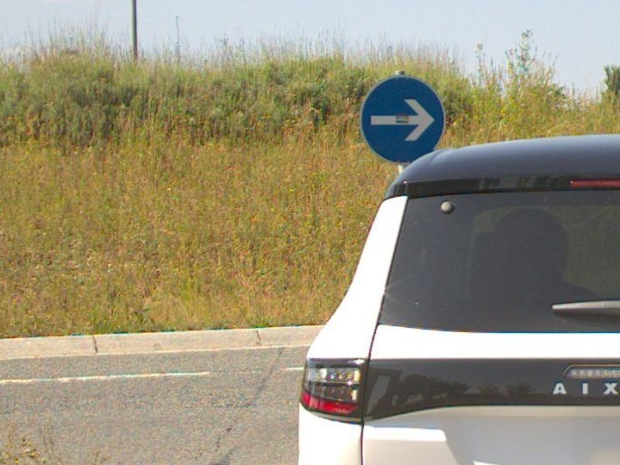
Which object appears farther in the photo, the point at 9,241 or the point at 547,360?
the point at 9,241

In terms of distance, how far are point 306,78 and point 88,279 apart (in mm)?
6819

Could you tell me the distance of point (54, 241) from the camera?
2133 centimetres

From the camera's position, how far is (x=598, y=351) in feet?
19.3

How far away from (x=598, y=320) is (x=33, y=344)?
39.2 ft

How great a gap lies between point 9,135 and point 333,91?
448 cm

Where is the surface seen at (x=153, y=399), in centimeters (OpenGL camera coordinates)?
(-80, -84, -1512)

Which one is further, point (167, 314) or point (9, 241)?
point (9, 241)

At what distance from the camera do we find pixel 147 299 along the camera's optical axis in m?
20.0

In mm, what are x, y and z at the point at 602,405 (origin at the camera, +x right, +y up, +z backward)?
(576, -339, -5809)

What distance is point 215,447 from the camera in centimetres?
1316

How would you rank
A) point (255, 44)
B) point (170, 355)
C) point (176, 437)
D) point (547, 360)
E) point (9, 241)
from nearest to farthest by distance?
point (547, 360), point (176, 437), point (170, 355), point (9, 241), point (255, 44)

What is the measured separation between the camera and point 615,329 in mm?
5882

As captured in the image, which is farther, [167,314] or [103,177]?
[103,177]

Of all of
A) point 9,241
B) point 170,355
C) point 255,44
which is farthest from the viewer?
point 255,44

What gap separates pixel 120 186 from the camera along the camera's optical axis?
2240cm

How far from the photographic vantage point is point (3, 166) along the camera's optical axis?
23.0 m

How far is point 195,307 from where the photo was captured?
18.8 metres

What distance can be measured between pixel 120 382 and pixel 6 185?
6.97 metres

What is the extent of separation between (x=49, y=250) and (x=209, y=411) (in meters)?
6.72

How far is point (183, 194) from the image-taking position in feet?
73.9

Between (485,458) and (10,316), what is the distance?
12766 mm

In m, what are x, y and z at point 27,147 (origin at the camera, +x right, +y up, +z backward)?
(-2.22, 0.66, -23.39)
